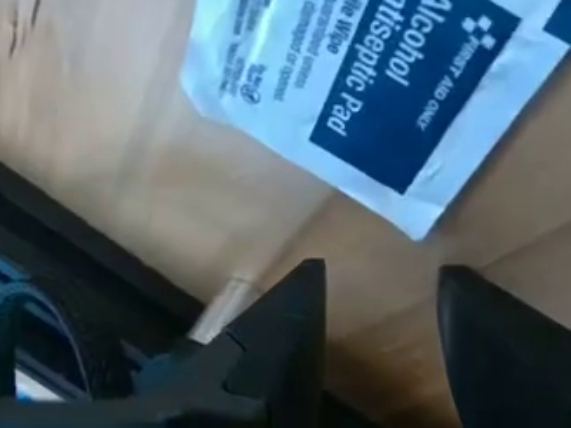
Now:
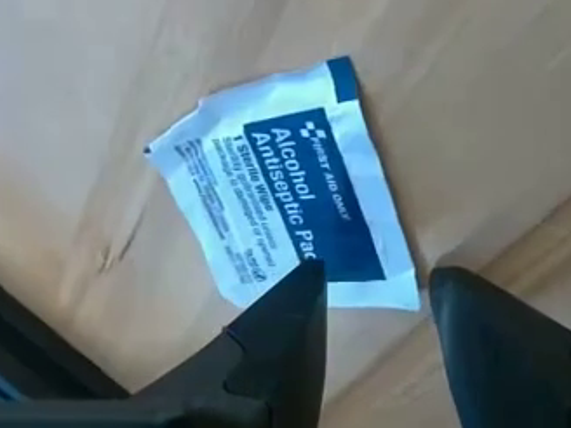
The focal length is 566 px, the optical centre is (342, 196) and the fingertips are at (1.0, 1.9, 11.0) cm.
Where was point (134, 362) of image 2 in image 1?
[76, 177]
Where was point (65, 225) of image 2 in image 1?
out of view
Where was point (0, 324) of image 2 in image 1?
out of view
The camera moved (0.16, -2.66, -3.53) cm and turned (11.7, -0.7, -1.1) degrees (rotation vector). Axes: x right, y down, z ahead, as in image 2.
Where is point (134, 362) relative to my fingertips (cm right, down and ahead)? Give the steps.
Match in image 1: (76, 177)
Lens distortion: small
Corrected for the turn = (76, 177) rotated by (-11.7, 0.7, 1.1) degrees = (80, 288)
Shift in y = 288 − 362 = -74 px
Pixels from centre = 288 − 196 = 92 px
Depth = (focal length × move down − pixels from centre × move ahead) ÷ shift = (566 × (-2.66) − 92 × (-3.53)) ÷ (-74) = (-1505.56 − (-324.76)) ÷ (-74) = -1180.8 ÷ (-74) = 16.0 cm
Right of the camera = (x − centre x) × depth ÷ focal length = (134 − 342) × 16.0 ÷ 566 = -5.9 cm
Down from the camera = (y − centre y) × depth ÷ focal length = (362 − 196) × 16.0 ÷ 566 = 4.7 cm
From the fingertips = (right, down, depth) − fingertips = (-5.9, 4.7, 16.0) − (1.0, 1.9, 11.0) = (-6.9, 2.8, 5.0) cm
Is that point where the fingertips would close? no
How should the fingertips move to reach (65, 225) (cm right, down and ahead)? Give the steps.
Match in image 1: out of view, so can't triangulate
Depth ≈ 14.4 cm
Right of the camera = (x − centre x) × depth ÷ focal length = (65 − 342) × 14.4 ÷ 566 = -7.0 cm
Down from the camera = (y − centre y) × depth ÷ focal length = (225 − 196) × 14.4 ÷ 566 = 0.7 cm
From the fingertips = (right, down, depth) − fingertips = (-7.0, 0.7, 14.4) − (1.0, 1.9, 11.0) = (-8.0, -1.2, 3.4) cm
Is that point where the fingertips would close? no
